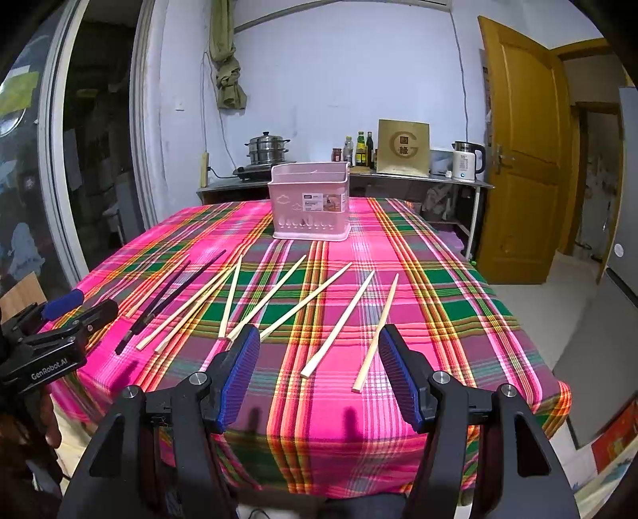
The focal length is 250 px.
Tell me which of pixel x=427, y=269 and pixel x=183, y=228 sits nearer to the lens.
Pixel x=427, y=269
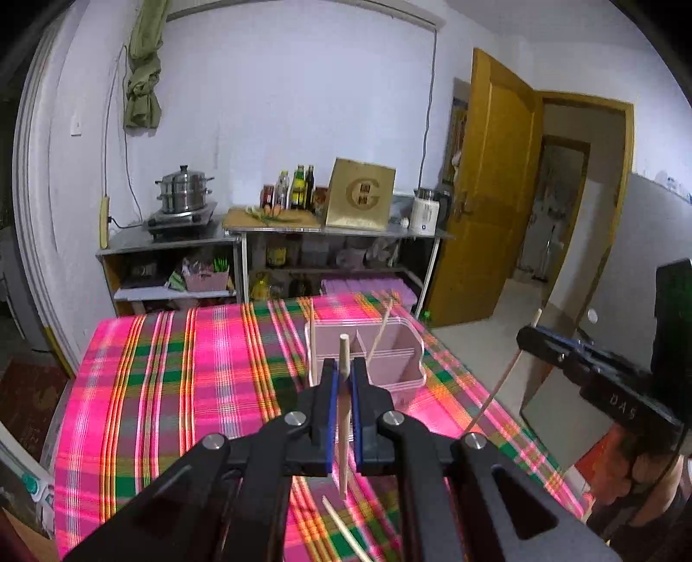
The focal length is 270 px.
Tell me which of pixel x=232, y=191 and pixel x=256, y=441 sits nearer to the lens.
Pixel x=256, y=441
